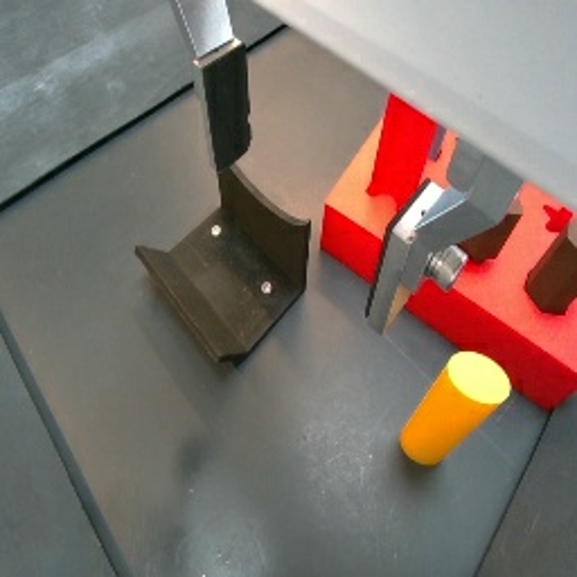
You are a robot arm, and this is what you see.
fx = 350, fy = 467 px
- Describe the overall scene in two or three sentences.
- A robot gripper's metal fingers reach over a dark grey work surface. A black curved holder fastened with two screws sits towards the left, and a yellow-orange cylinder stands at the lower right. Behind the cylinder is a red block with shaped pieces standing in it and a star-shaped hole.
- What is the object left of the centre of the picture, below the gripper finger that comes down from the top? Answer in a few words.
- A black curved holder or cradle
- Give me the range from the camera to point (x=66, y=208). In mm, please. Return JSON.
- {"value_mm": 390}
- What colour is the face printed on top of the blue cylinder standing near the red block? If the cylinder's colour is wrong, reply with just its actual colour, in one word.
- Yellow
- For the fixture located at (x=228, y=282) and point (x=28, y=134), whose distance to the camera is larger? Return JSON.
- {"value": "point (x=28, y=134)"}
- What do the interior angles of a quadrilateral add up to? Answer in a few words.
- 360 degrees
